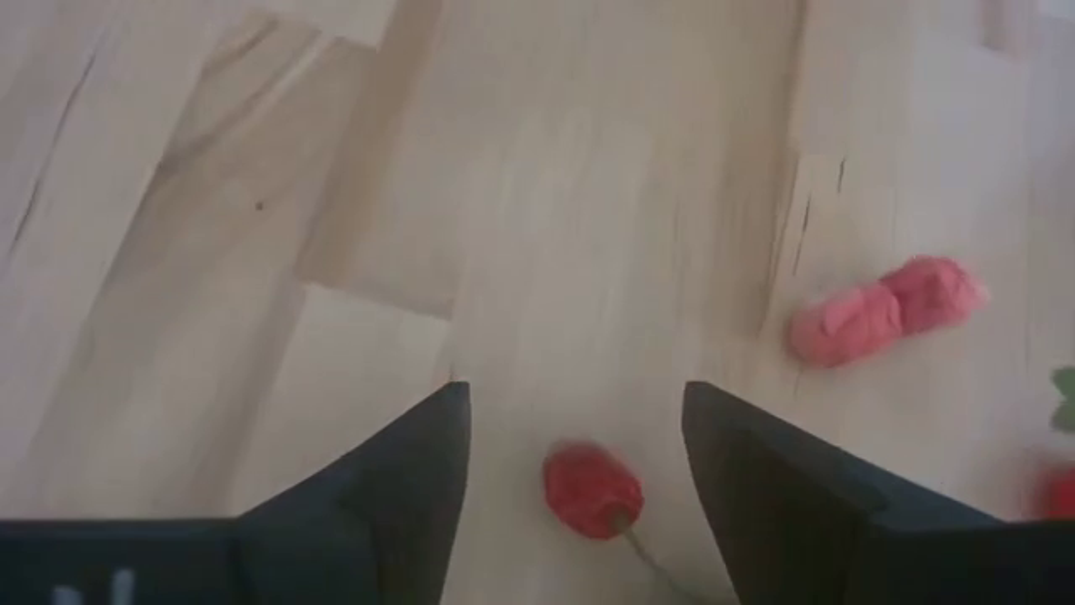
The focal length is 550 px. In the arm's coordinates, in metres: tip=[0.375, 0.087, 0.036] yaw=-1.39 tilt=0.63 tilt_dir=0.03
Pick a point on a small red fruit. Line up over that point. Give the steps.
Small red fruit: at (595, 498)
Going straight down, the gripper lands at: (552, 413)
Offset right in the image ≈ 0.008 m
Offset up in the image ≈ -0.022 m
Image right, in the arm's axes = (cos(yaw), sin(yaw)) = (cos(-1.39), sin(-1.39)) = (0.180, -0.984)
Image up, in the arm's axes = (-sin(yaw), cos(yaw)) = (0.984, 0.180)
Move = offset right × image right + offset up × image up = 0.008 × (0.180, -0.984) + (-0.022) × (0.984, 0.180) = (-0.020, -0.012) m
New position = tip + move = (0.375, 0.087) + (-0.020, -0.012) = (0.355, 0.075) m
Length of the move = √((-0.020)² + (-0.012)²) = 0.023 m
Lined up before moving (within 0.02 m)? 0.023 ≥ 0.02, so no
